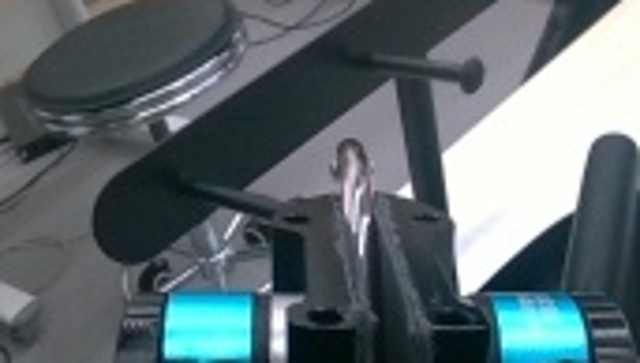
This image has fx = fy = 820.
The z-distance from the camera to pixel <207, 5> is 44.9 inches.
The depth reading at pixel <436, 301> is 3.5 inches.
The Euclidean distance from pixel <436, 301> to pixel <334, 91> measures 5.8 inches.
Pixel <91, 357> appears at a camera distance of 54.7 inches.
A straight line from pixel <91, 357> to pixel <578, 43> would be 41.5 inches long.
